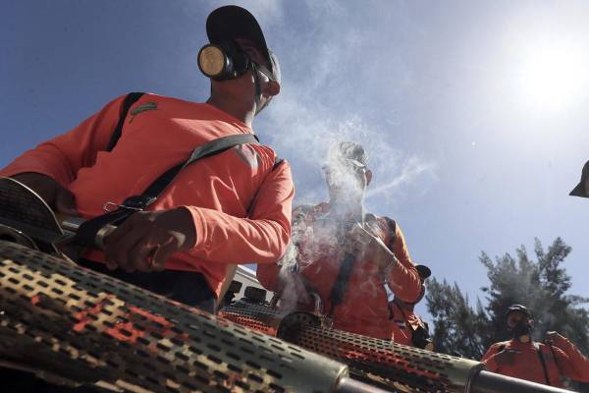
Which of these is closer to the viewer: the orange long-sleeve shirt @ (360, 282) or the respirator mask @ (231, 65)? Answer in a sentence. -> In this photo, of the orange long-sleeve shirt @ (360, 282) and the respirator mask @ (231, 65), the one closer to the camera is the respirator mask.
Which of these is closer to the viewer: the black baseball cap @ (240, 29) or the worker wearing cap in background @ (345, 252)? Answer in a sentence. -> In this photo, of the black baseball cap @ (240, 29) and the worker wearing cap in background @ (345, 252), the one closer to the camera is the black baseball cap.
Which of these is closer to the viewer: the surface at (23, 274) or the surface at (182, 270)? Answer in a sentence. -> In this photo, of the surface at (23, 274) and the surface at (182, 270), the one closer to the camera is the surface at (23, 274).
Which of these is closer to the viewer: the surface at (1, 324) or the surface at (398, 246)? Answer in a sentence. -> In this photo, of the surface at (1, 324) and the surface at (398, 246), the one closer to the camera is the surface at (1, 324).
